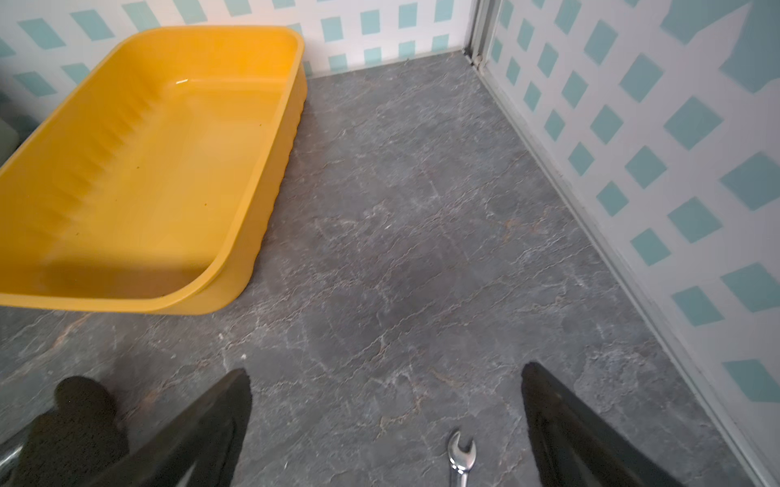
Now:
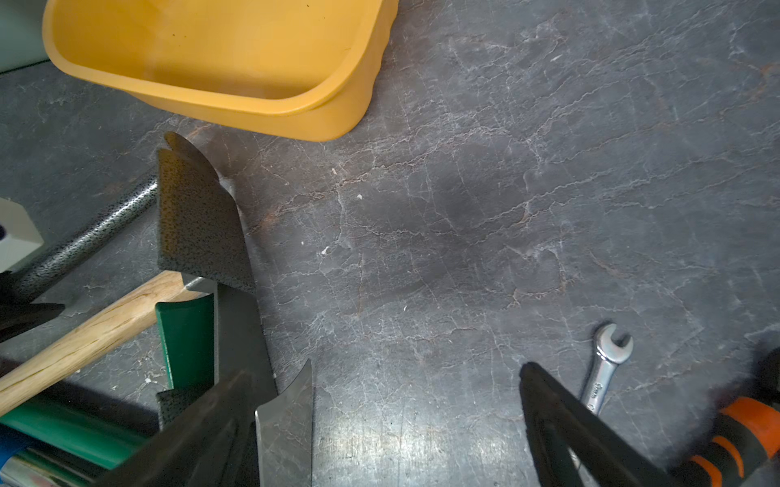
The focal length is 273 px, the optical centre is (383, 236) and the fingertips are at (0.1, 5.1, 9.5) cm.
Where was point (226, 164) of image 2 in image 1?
[111, 347]
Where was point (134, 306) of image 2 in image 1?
out of view
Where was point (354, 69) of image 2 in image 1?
[226, 259]
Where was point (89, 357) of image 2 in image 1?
out of view
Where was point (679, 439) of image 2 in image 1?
out of view
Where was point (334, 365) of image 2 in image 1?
out of view
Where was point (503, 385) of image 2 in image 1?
out of view
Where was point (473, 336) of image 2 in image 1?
[350, 478]
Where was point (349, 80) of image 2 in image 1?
[224, 267]
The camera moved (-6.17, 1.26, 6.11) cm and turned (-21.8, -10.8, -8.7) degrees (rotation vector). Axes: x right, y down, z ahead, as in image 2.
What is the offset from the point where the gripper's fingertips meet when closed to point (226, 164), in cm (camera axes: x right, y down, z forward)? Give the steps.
Match in image 1: (111, 347)
Lens distortion: small, but non-square pixels can throw off triangulation
Estimated depth: about 23.7 cm
Right of the camera: about -13.6 cm
Down from the camera: about -5.7 cm
Offset = (right, down, depth) - fingertips = (-13.6, -5.7, 23.7) - (0.1, 5.1, 9.5) = (-13.7, -10.8, 14.2) cm
Between the fingers? no
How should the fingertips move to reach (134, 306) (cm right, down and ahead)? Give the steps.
Match in image 1: out of view, so can't triangulate
Estimated depth: about 19.6 cm
Right of the camera: about -17.9 cm
Down from the camera: about 4.8 cm
Offset = (right, down, depth) - fingertips = (-17.9, 4.8, 19.6) - (0.1, 5.1, 9.5) = (-18.0, -0.3, 10.1) cm
Between the fingers? no
